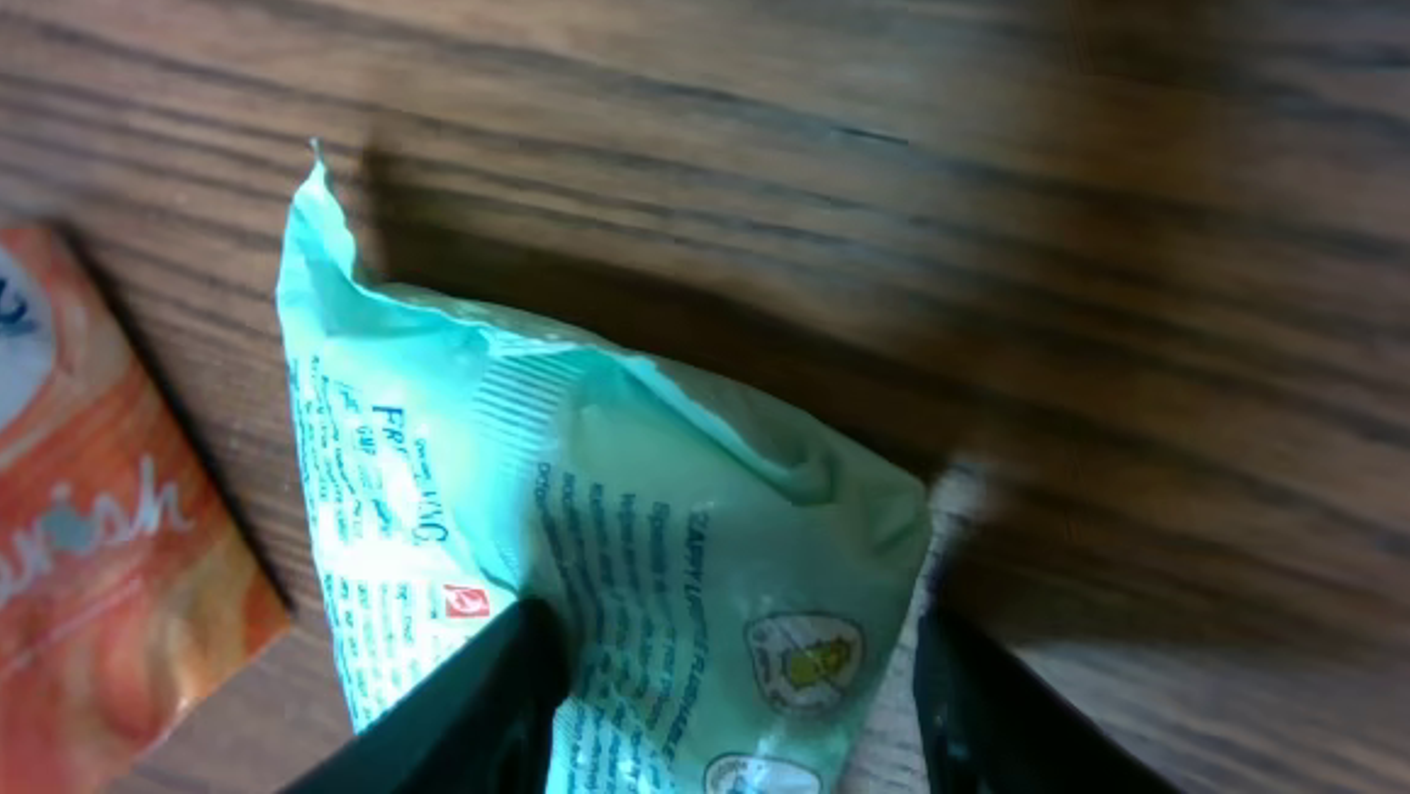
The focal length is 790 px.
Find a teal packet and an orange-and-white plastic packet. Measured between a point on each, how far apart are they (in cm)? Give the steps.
Teal packet: at (539, 463), depth ≈ 8.6 cm
Orange-and-white plastic packet: at (127, 607), depth ≈ 11.5 cm
Gap in the image plane ≈ 7.3 cm
Depth gap = 11.5 − 8.6 = 2.9 cm
Distance = √(gap in the image plane² + depth gap²) = √(7.3² + 2.9²) = 7.9 cm
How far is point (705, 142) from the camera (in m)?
0.082
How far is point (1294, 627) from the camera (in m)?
0.084
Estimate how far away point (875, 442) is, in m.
0.090
